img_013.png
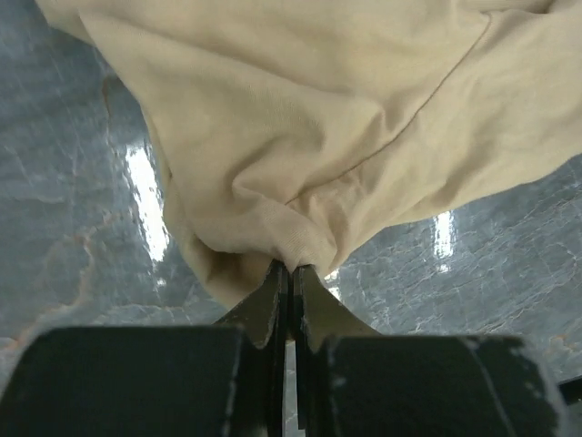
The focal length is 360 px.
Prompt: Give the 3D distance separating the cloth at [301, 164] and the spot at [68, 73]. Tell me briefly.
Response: Around 11 centimetres, point to point.

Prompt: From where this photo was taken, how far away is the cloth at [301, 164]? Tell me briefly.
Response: Depth: 16 centimetres.

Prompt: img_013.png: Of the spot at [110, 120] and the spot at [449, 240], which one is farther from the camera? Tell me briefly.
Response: The spot at [449, 240], by depth.

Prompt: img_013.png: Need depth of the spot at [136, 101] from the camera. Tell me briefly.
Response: The depth is 16 centimetres.

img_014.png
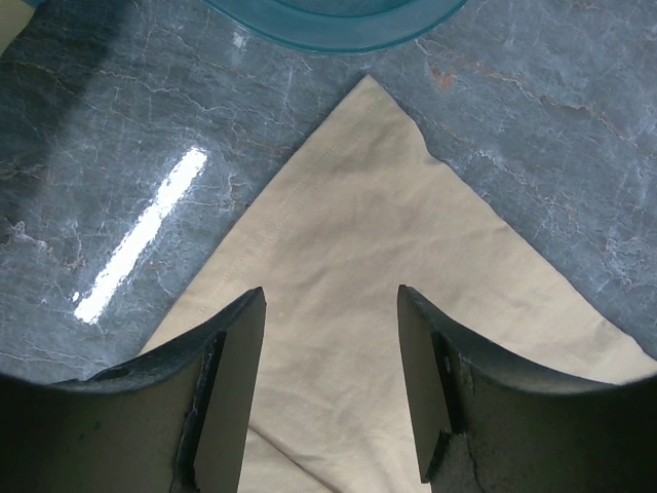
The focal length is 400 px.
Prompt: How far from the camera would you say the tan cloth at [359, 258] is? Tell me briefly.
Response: It's roughly 25 centimetres from the lens.

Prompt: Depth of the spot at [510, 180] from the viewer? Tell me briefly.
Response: Its depth is about 26 centimetres.

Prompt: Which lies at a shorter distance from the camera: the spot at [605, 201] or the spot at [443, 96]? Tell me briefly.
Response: The spot at [443, 96].

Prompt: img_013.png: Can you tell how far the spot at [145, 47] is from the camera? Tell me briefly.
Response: Approximately 14 centimetres.

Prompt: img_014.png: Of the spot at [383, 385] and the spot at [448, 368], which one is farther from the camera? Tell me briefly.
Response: The spot at [383, 385] is more distant.

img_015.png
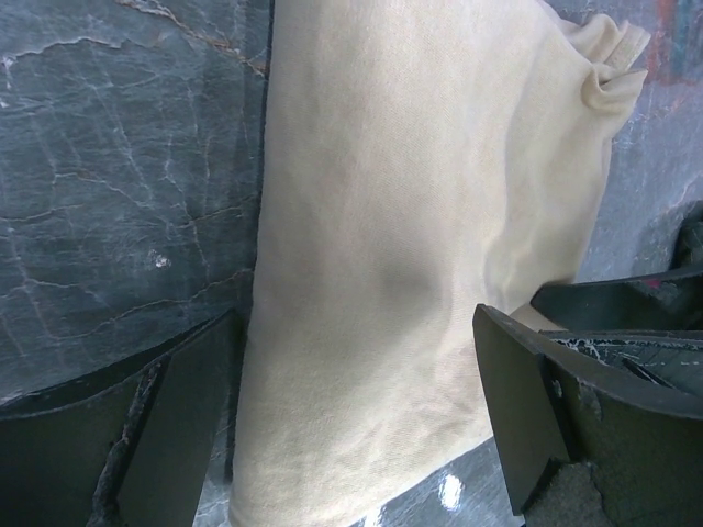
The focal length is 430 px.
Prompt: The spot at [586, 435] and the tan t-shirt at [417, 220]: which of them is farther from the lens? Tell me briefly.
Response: The tan t-shirt at [417, 220] is the more distant one.

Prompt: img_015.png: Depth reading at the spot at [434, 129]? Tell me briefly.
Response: Approximately 15 centimetres.

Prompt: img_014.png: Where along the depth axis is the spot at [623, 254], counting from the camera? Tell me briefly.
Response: Maybe 29 centimetres.

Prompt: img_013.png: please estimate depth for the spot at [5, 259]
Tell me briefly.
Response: Roughly 16 centimetres from the viewpoint.

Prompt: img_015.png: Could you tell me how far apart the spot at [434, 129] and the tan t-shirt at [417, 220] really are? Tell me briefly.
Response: 3 centimetres

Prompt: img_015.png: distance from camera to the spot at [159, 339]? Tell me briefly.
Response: About 14 centimetres.

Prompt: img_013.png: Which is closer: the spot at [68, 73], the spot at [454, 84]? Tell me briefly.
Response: The spot at [68, 73] is nearer the lens.

